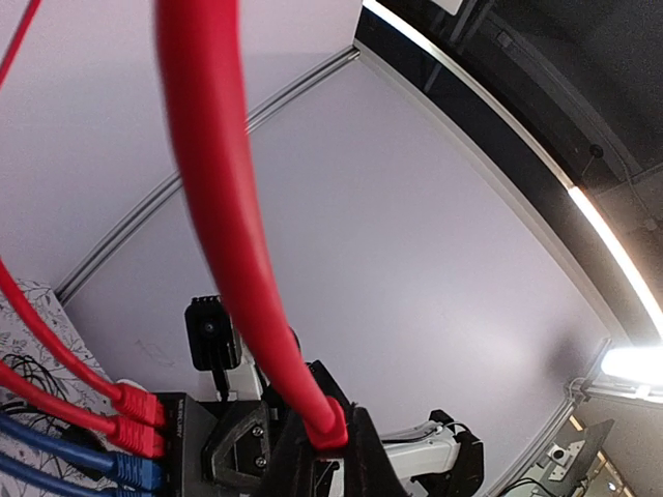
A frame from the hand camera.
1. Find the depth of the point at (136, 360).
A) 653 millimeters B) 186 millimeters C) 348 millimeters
A)
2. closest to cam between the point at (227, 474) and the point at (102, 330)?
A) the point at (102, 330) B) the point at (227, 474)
B)
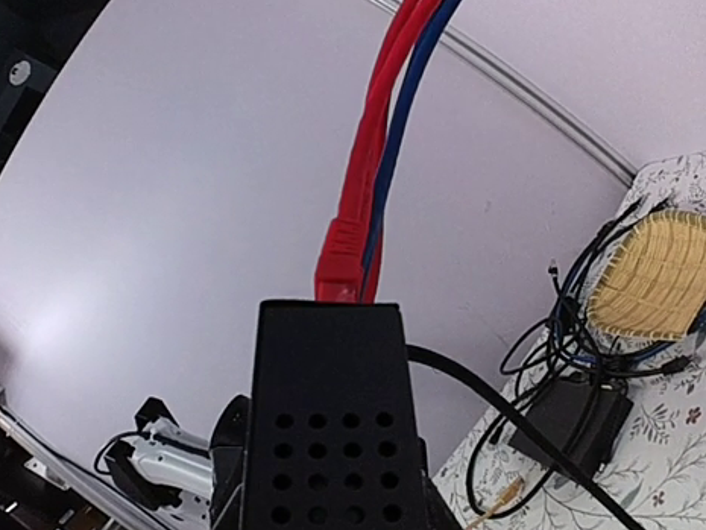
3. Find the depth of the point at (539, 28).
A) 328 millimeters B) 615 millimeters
B)
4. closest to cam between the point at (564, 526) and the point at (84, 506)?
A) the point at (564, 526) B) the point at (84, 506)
A)
